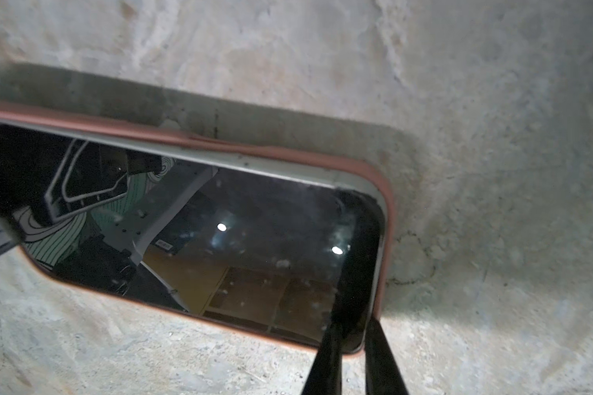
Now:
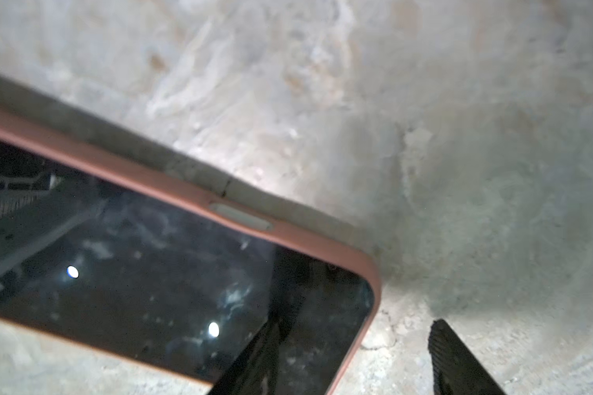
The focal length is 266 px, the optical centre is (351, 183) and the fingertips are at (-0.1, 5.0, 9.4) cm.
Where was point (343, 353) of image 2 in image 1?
[366, 291]
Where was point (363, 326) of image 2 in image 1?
[379, 255]
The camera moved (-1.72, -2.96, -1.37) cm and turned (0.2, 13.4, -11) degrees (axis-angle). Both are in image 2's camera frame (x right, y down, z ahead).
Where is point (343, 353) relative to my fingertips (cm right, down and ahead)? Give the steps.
In image 1: (366, 291)
Lens distortion: small
Without the rotation = (366, 291) rotated by (-0.2, -13.4, 11) degrees = (282, 289)
Shift in y = 289 - 353 = -64 px
Pixels from centre = 289 - 183 = 106 px
Depth = (focal length × move down - pixels from centre × move ahead) / shift = (266 × (-2.96) - 106 × (-1.37)) / (-64) = (-787.36 - (-145.22)) / (-64) = -642.14 / (-64) = 10.0 cm
Right of the camera ≈ -0.3 cm
Down from the camera ≈ 6.0 cm
Offset = (right, down, depth) - fingertips = (-0.3, 6.0, 10.0) - (-0.1, 5.0, 9.4) = (-0.2, 1.0, 0.6) cm
Between the fingers? maybe
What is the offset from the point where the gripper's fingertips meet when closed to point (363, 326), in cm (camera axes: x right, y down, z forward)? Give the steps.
In image 1: (379, 255)
Lens distortion: small
Without the rotation = (379, 255) rotated by (-0.2, -13.4, 11) degrees = (302, 255)
Shift in y = 255 - 326 = -71 px
Pixels from centre = 255 - 183 = 72 px
Depth = (focal length × move down - pixels from centre × move ahead) / shift = (266 × (-2.96) - 72 × (-1.37)) / (-71) = (-787.36 - (-98.64)) / (-71) = -688.72 / (-71) = 9.7 cm
Right of the camera ≈ 0.4 cm
Down from the camera ≈ 4.9 cm
Offset = (right, down, depth) - fingertips = (0.4, 4.9, 9.7) - (-0.1, 5.0, 9.4) = (0.5, -0.1, 0.3) cm
Between the fingers? yes
